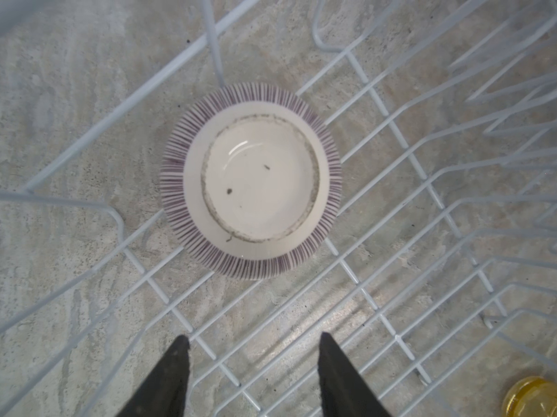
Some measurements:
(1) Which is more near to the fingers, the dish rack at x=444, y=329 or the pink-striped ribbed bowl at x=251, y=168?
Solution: The pink-striped ribbed bowl is the closer one.
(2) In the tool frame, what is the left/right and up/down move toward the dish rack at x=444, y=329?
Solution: Move the gripper 0.174 m to the right and 0.090 m down.
